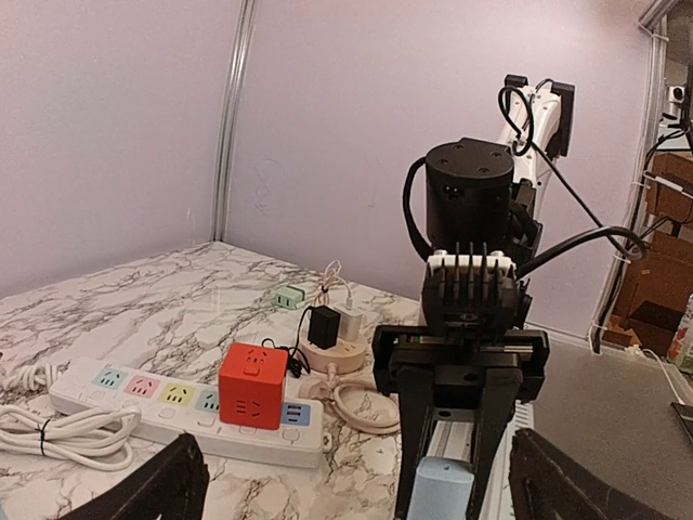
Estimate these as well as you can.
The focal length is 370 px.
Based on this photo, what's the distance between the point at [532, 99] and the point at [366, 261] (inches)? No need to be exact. approx 22 in
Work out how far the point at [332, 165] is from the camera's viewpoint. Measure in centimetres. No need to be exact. It's roughly 85 cm from the lens.
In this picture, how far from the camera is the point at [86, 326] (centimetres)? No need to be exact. About 46 cm.
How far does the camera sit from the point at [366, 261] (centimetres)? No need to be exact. 87 cm or so.
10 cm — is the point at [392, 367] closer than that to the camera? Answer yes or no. no
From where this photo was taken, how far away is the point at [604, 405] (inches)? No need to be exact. Maybe 18 in.
